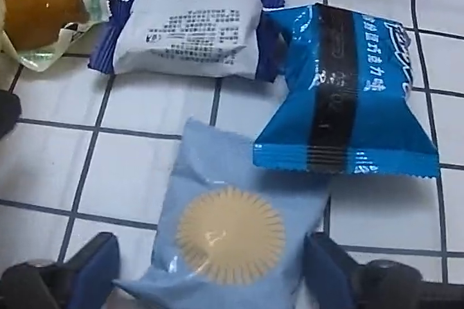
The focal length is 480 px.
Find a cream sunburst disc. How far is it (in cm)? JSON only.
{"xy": [231, 238], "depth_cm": 14.0}
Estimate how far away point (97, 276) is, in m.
0.116
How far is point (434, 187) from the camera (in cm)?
18.2
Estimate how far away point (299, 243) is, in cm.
14.3
